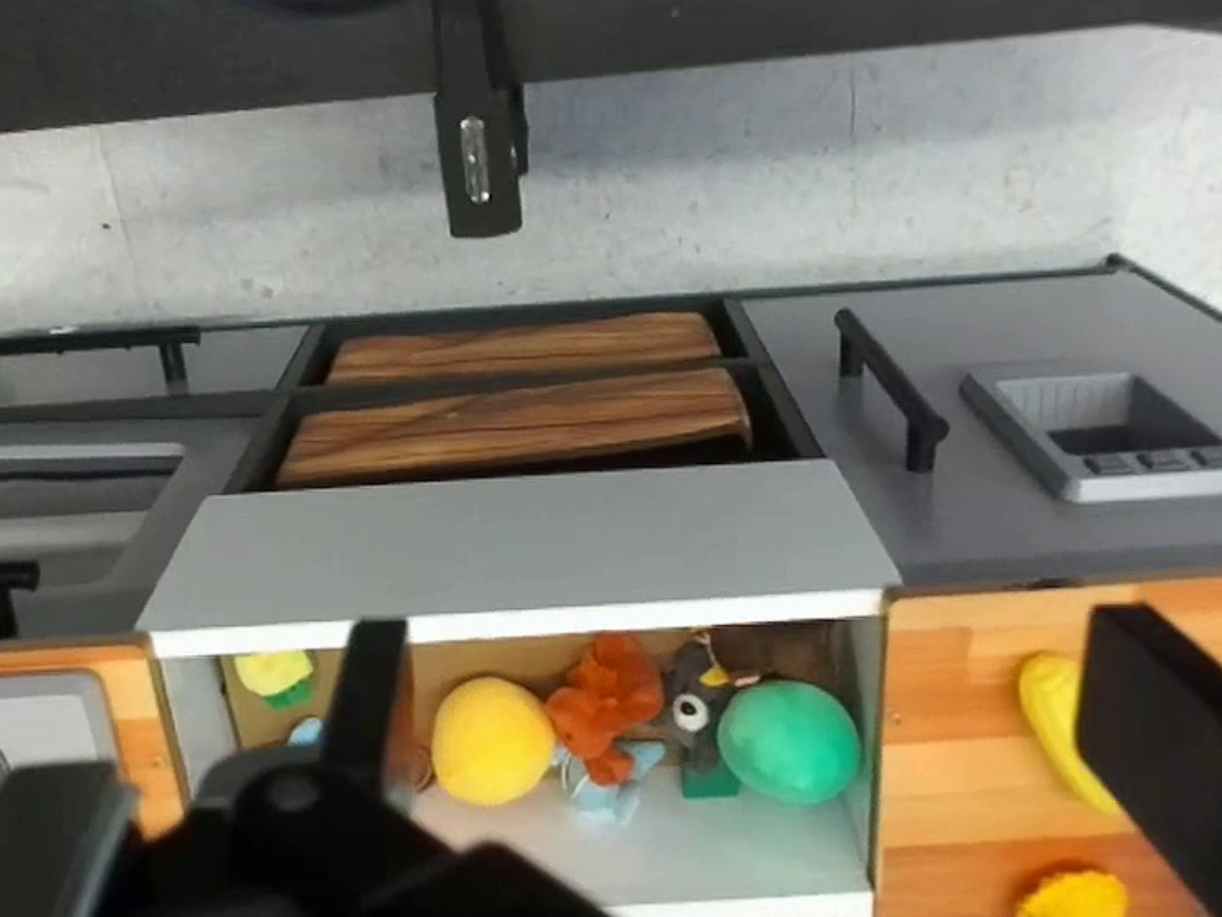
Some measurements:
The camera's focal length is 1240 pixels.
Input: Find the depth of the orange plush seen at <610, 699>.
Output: 680 mm
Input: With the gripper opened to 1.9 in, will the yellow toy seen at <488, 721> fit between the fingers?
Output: no
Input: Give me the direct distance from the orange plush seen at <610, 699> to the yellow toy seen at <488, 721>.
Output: 70 mm
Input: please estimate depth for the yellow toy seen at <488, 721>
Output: 691 mm
